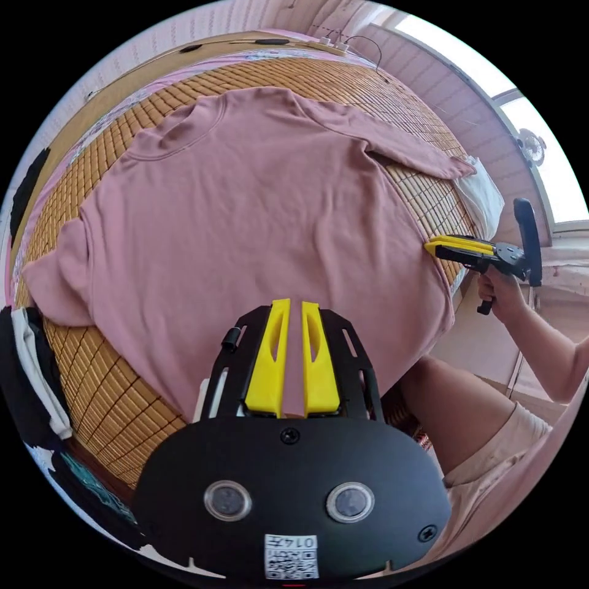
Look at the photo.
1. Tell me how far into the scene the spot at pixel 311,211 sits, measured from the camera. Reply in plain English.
Relative to the camera, the spot at pixel 311,211 sits at a depth of 249 mm.
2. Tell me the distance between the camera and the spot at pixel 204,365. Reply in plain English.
In this image, the depth of the spot at pixel 204,365 is roughly 219 mm.
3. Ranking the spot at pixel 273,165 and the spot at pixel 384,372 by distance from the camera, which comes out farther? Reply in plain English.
As for the spot at pixel 273,165 and the spot at pixel 384,372, the farther away is the spot at pixel 384,372.
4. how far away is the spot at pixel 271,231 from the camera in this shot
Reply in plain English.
The depth of the spot at pixel 271,231 is 239 mm.
